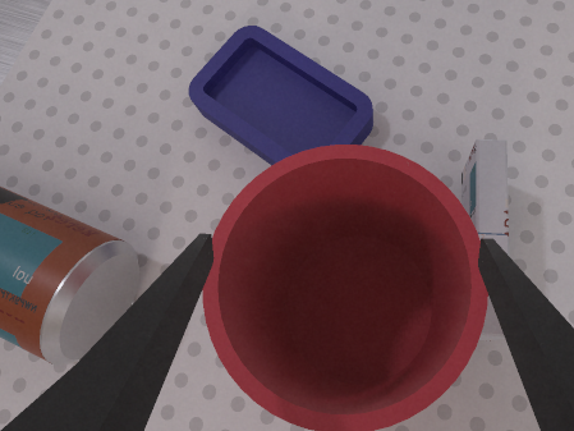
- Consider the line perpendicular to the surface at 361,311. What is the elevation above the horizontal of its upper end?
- approx. 90°
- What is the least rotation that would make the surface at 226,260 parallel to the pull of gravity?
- approx. 1°
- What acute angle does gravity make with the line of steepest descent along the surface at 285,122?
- approx. 90°
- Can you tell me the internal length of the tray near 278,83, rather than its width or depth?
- approx. 6.9 centimetres
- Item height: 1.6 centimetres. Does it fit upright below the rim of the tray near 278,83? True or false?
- false
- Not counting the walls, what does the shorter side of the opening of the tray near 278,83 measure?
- approx. 3.6 centimetres
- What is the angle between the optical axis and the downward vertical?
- approx. 18°
